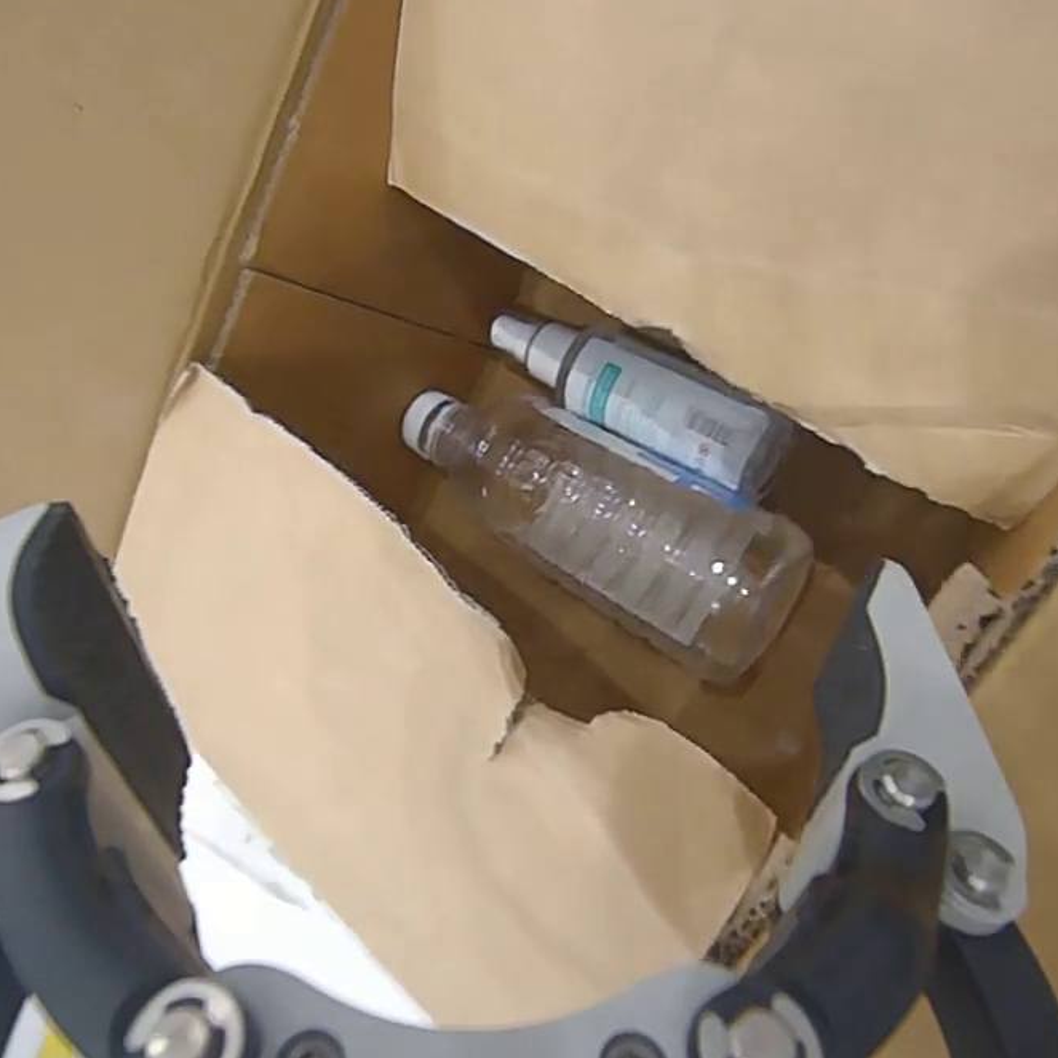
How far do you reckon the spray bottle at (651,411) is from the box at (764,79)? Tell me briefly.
Roughly 5.3 inches in a straight line.
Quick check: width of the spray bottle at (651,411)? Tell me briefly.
About 1.6 inches across.
